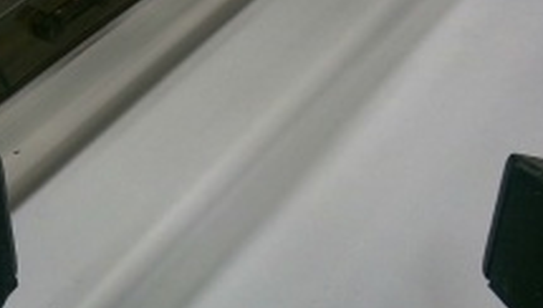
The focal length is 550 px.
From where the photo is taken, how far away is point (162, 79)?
20.2 centimetres

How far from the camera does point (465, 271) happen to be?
134 mm

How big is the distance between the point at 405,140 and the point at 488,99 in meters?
0.029

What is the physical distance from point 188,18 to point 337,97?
0.080m

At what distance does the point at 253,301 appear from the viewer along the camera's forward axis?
136mm

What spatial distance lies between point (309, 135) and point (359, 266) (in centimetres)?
4.9

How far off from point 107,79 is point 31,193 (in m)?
0.057

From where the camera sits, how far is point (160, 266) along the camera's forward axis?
146 mm

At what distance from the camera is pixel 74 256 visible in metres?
0.152

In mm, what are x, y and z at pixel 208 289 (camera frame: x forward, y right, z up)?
(139, -17, -35)

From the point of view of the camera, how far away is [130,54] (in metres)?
0.216

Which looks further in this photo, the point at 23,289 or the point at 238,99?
the point at 238,99

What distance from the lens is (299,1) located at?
22.4 cm

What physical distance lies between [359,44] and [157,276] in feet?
0.358

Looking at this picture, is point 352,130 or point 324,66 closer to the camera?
point 352,130

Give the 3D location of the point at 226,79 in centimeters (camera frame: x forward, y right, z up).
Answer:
(19.7, -1.7, 2.6)

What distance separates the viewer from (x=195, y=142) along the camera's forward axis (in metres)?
0.177

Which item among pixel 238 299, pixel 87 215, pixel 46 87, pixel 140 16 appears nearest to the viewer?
pixel 238 299

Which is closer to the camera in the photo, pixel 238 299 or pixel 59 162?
pixel 238 299

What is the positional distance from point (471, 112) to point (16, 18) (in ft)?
0.525

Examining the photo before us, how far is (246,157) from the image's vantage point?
0.169m

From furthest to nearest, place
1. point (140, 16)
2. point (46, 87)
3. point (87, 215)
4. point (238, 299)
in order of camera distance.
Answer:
1. point (140, 16)
2. point (46, 87)
3. point (87, 215)
4. point (238, 299)

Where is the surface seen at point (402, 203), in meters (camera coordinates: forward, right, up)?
(0.151, 0.035, -0.013)
